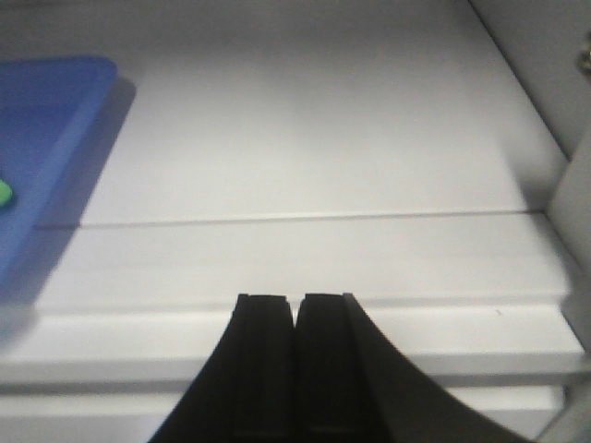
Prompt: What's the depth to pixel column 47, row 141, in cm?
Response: roughly 32.5cm

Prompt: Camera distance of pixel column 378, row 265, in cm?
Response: roughly 23.2cm

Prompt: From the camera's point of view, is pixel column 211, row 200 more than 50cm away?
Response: no

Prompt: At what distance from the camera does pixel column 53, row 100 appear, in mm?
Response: roughly 354mm

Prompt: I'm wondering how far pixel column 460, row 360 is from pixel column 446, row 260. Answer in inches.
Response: roughly 1.9in

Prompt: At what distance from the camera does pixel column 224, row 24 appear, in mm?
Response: roughly 447mm

